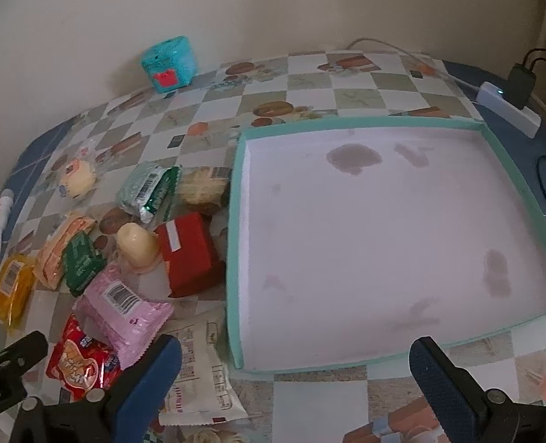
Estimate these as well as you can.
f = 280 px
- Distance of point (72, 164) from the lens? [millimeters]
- 317 mm
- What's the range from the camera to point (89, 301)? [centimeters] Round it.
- 19 cm
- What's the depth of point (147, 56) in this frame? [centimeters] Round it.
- 40 cm
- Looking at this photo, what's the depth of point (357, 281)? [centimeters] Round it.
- 20 cm
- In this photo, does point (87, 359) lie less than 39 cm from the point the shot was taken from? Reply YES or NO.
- YES
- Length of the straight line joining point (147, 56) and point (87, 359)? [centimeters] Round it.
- 48 cm
